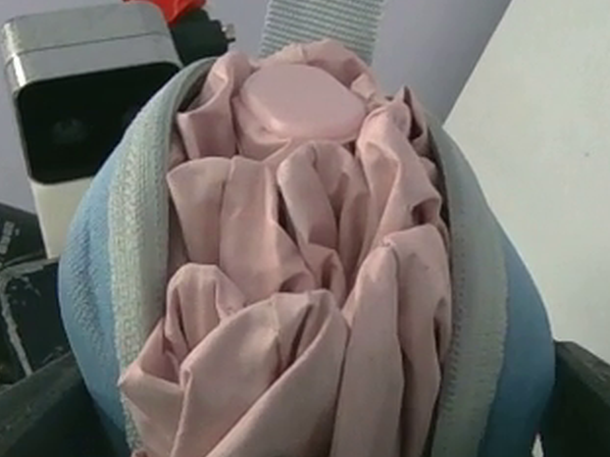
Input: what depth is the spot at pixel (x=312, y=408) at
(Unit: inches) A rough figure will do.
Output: 4in
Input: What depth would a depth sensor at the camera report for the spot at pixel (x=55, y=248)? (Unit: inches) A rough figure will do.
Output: 9in
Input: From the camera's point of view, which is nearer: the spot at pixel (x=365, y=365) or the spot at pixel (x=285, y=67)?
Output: the spot at pixel (x=365, y=365)
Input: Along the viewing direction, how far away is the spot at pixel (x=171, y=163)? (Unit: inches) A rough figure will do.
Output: 5in
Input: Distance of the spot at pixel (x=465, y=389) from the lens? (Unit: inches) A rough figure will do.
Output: 4in
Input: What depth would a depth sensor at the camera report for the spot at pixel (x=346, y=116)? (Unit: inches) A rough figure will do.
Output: 5in
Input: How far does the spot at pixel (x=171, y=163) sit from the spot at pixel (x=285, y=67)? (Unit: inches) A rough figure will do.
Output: 1in
